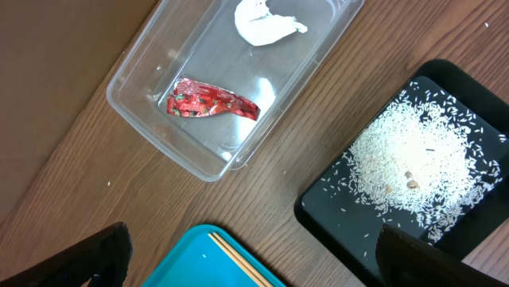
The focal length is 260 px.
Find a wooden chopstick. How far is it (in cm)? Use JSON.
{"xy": [251, 272], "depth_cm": 38.1}
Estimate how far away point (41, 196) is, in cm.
46.0
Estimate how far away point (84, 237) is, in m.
0.44
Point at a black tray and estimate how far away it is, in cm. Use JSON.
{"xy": [320, 215], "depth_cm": 36.8}
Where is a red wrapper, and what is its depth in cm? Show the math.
Location: (199, 100)
Endpoints: (170, 94), (258, 112)
Span in the image = √((258 − 170)² + (112 − 94)²) = 90 px
True span ≈ 13.3 cm
Depth = focal length × true span / span in the image = 260 × 13.3 / 90 = 38.4 cm
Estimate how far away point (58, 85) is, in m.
0.38
